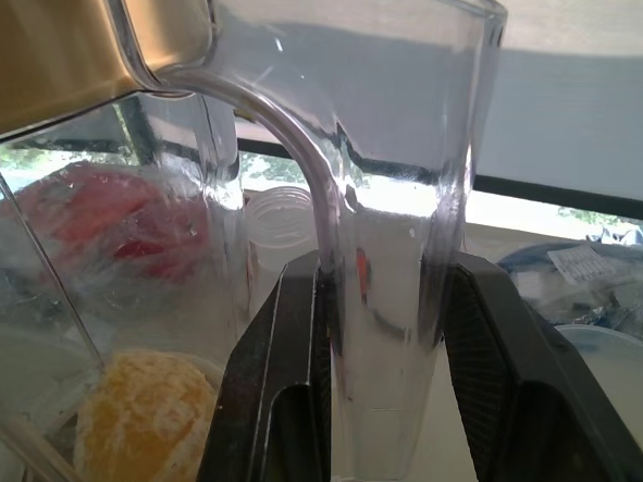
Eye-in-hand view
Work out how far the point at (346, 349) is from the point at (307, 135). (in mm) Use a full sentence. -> A straight line from the point at (346, 349) to the point at (307, 135) would be 41 mm long.
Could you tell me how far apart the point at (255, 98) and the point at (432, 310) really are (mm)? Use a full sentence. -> In the real scene, the point at (255, 98) and the point at (432, 310) are separated by 51 mm, point to point.
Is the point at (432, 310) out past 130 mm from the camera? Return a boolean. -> False
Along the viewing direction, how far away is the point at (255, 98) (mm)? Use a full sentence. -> Looking through the camera, the point at (255, 98) is about 68 mm away.
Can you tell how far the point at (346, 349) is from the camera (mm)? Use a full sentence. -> The point at (346, 349) is at a depth of 83 mm.
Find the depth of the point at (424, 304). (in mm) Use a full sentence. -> The photo places the point at (424, 304) at a depth of 82 mm.
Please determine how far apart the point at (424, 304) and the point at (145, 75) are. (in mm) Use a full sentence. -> The point at (424, 304) and the point at (145, 75) are 64 mm apart.
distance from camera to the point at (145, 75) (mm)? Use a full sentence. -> The point at (145, 75) appears at a camera distance of 70 mm.
